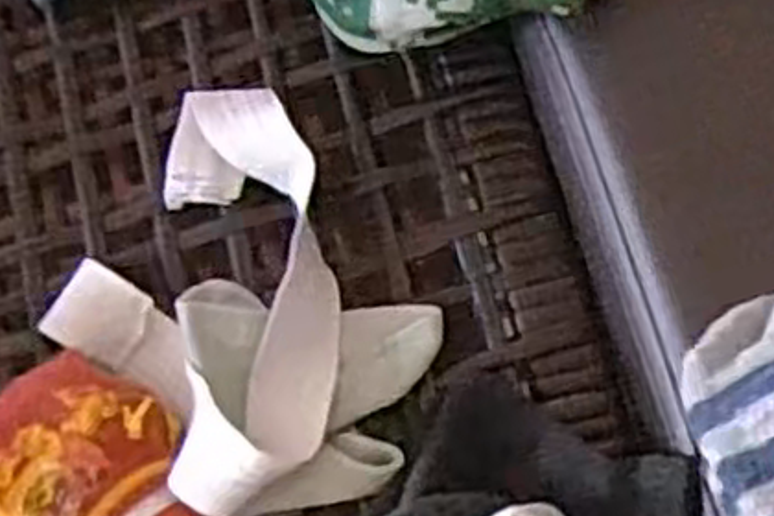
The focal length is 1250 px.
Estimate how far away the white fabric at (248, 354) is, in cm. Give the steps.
Opposite edges: (163, 173), (402, 466)
True size ≈ 14.8 cm
Apparent size = √((402 − 163)² + (466 − 173)²) = 378 px
Depth = focal length × true size ÷ apparent size = 1250 × 14.8 ÷ 378 = 48.9 cm
